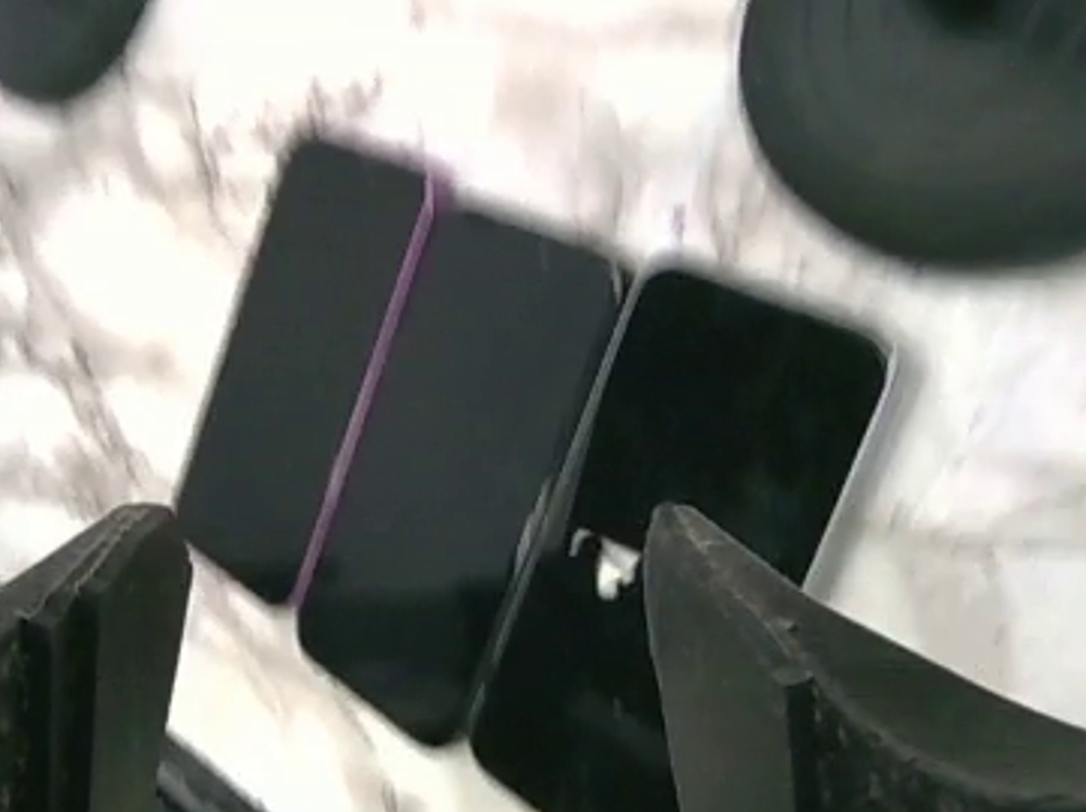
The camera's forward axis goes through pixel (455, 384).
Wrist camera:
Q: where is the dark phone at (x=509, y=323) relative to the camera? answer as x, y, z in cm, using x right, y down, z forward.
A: (1.5, -1.7, 32.3)
